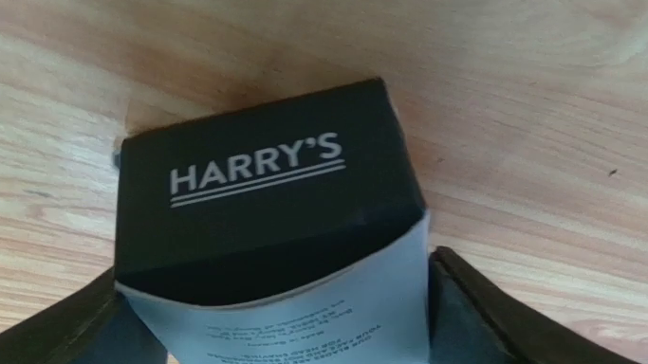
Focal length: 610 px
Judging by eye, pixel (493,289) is 10.8 centimetres from the camera.
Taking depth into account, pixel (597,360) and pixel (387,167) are 4.4 centimetres apart.
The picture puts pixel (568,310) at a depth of 20.6 centimetres.
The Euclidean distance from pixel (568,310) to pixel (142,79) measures 16.1 centimetres.
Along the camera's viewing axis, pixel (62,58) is 10.3 centimetres out.
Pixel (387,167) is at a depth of 10.5 centimetres.
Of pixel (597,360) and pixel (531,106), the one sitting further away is pixel (531,106).
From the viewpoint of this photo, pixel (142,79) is 10.9 centimetres away.
